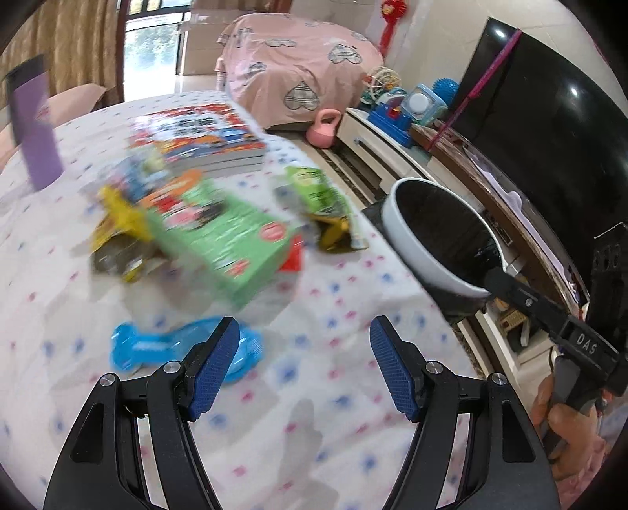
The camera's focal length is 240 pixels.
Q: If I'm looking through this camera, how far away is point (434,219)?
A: 36.8 cm from the camera.
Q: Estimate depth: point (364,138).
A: The camera is 114.7 cm from point (364,138).
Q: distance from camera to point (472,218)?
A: Its depth is about 32.2 cm.
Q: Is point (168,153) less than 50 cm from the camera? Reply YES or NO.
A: YES.
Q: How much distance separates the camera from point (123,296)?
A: It's 15.1 cm away.
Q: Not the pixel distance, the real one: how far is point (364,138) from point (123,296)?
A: Approximately 128.6 cm.
